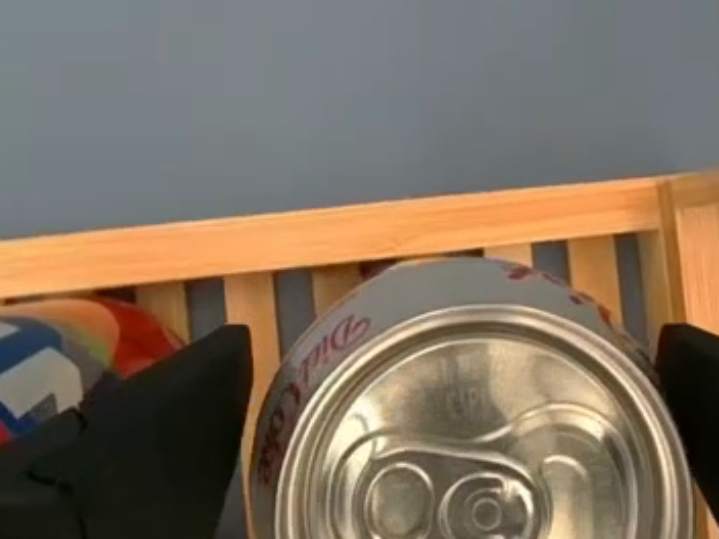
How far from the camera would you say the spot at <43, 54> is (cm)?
21.8 centimeters.

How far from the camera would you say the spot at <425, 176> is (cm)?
21.4 centimeters.

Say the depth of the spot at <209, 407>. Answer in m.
0.089 meters.

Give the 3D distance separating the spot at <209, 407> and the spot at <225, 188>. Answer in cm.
13.7 centimeters.

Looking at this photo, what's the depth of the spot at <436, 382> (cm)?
8.7 centimeters.

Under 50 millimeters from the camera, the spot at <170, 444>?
No.

